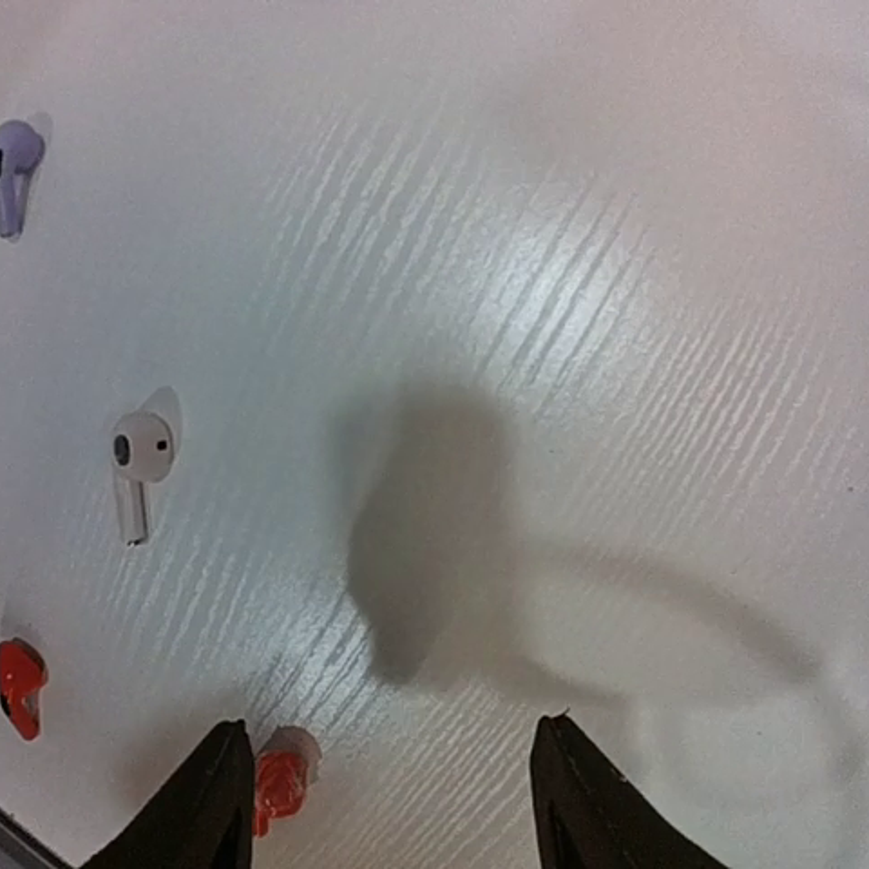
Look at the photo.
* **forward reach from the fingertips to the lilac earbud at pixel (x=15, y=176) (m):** 0.089
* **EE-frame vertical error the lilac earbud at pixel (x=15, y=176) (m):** up by 0.092
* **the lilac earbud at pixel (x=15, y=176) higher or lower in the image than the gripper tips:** higher
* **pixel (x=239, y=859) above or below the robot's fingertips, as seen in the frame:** below
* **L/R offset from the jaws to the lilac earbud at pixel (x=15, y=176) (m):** left by 0.099
